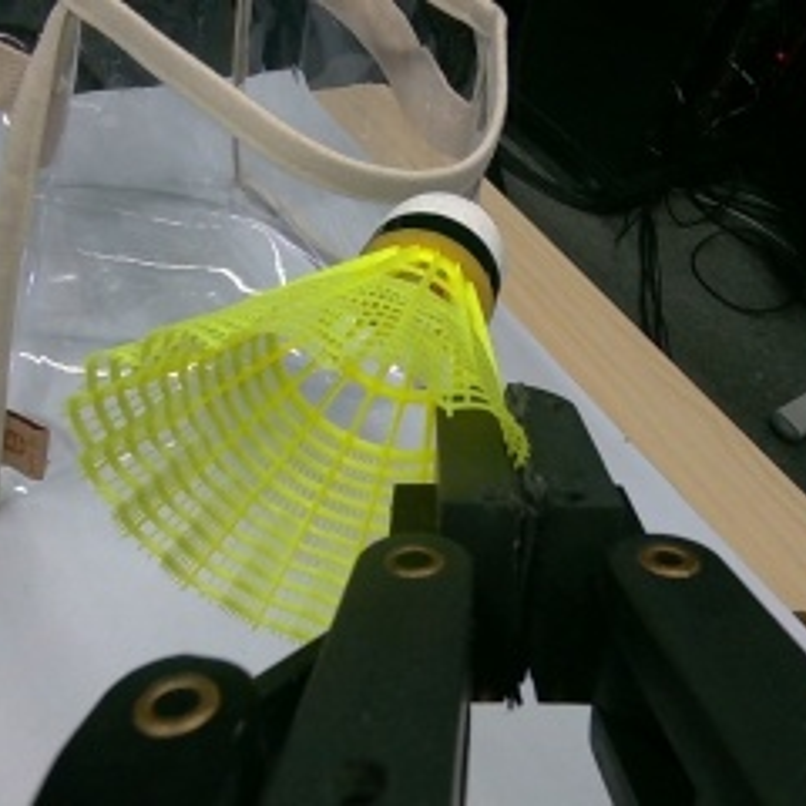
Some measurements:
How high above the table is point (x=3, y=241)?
Its height is 13.0 cm.

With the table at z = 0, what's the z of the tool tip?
The tips are 22.2 cm up.

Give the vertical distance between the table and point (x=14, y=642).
It's 0.0 cm up.

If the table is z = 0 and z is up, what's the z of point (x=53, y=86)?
It's 17.7 cm up.

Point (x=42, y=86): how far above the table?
Its height is 17.8 cm.

